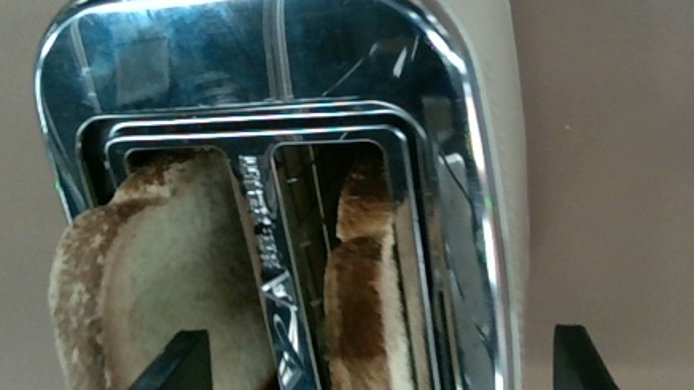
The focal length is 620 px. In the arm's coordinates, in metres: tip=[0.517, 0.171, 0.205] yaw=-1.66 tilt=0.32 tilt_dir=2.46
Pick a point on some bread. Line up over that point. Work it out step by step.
Bread: at (366, 330)
Where the gripper would land: (406, 281)
Error right in the image ≈ -0.008 m
Error up in the image ≈ -0.006 m
Image right, in the arm's axes = (cos(yaw), sin(yaw)) = (cos(-1.66), sin(-1.66)) = (-0.089, -0.996)
Image up, in the arm's axes = (-sin(yaw), cos(yaw)) = (0.996, -0.089)
Move = error right * image right + error up * image up = -0.008 * (-0.089, -0.996) + (-0.006) * (0.996, -0.089) = (-0.005, 0.009) m
New position = tip + move = (0.517, 0.171) + (-0.005, 0.009) = (0.512, 0.180) m
Length of the move = sqrt((-0.005)^2 + 0.009^2) = 0.010 m
Lined up before the move (within 0.02 m)? 0.010 < 0.02, so yes
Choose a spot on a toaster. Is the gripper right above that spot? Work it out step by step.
Toaster: at (279, 51)
Where the gripper would land: (406, 281)
Error right in the image ≈ -0.037 m
Error up in the image ≈ 0.069 m
Image right, in the arm's axes = (cos(yaw), sin(yaw)) = (cos(-1.66), sin(-1.66)) = (-0.089, -0.996)
Image up, in the arm's axes = (-sin(yaw), cos(yaw)) = (0.996, -0.089)
Move = error right * image right + error up * image up = -0.037 * (-0.089, -0.996) + 0.069 * (0.996, -0.089) = (0.072, 0.031) m
New position = tip + move = (0.517, 0.171) + (0.072, 0.031) = (0.589, 0.202) m
Length of the move = sqrt(0.072^2 + 0.031^2) = 0.078 m
Lined up (within 0.02 m)? 0.078 >= 0.02, so no
